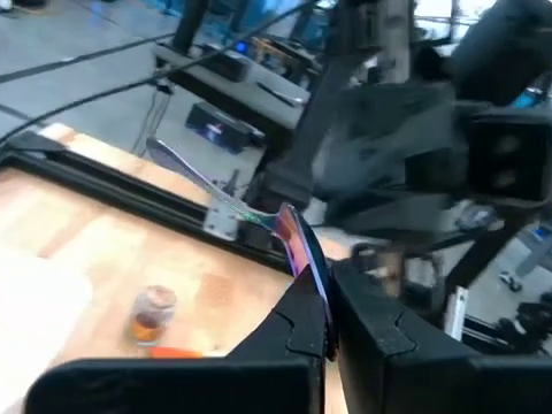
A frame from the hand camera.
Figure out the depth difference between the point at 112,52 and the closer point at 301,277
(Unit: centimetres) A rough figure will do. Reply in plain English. Something like 383 cm.
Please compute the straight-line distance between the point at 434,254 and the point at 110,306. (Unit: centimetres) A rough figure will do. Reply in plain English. Best guess: 34 cm.
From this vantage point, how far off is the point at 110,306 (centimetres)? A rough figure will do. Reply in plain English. That's 41 cm.
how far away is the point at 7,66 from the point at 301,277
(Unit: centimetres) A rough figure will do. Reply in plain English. roughly 329 cm
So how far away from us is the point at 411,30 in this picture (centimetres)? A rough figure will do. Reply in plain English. 19 cm or so.
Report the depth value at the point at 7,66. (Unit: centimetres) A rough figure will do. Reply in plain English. The depth is 262 cm.
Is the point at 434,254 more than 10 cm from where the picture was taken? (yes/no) Yes
